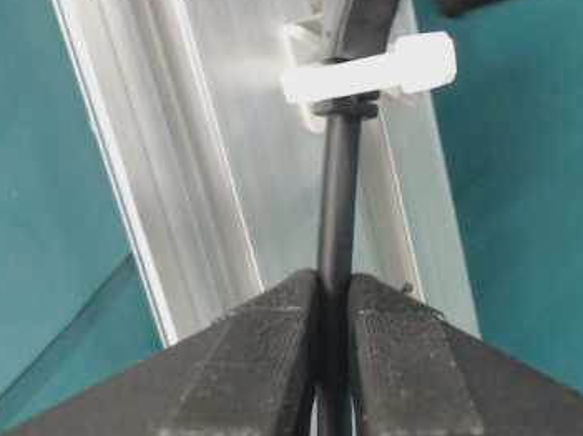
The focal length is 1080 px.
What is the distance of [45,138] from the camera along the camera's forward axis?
8.27 inches

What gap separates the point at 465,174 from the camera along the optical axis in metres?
0.238

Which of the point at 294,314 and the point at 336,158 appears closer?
the point at 294,314

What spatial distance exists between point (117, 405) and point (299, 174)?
0.100m

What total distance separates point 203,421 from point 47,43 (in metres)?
0.131

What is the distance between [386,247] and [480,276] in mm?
54

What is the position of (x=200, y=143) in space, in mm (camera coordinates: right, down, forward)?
(-16, -13, 186)

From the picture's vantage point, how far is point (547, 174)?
243 millimetres

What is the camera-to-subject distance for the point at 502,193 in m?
0.241

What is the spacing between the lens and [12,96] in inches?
8.14

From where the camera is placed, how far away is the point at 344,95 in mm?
153

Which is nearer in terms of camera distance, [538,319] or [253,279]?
[253,279]

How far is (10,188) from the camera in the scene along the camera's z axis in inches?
8.28

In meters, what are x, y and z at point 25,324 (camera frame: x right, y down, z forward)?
(-0.053, 0.021, 0.217)

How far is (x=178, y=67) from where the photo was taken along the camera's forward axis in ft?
0.598

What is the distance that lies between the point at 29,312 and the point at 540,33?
4.85 inches

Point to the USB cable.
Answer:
[338,196]

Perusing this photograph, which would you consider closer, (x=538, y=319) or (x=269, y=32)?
(x=269, y=32)
